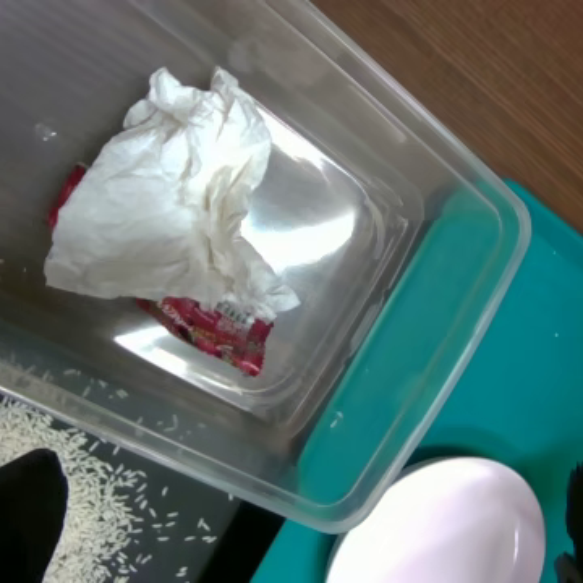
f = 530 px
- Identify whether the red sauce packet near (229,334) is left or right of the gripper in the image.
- left
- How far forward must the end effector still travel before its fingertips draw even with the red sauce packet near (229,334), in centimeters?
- 17 cm
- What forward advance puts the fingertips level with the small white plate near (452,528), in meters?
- 0.21 m
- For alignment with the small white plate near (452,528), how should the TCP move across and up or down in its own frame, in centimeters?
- right: 10 cm / down: 27 cm
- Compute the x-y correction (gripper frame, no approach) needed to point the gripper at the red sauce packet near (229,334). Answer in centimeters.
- left: 5 cm / down: 7 cm
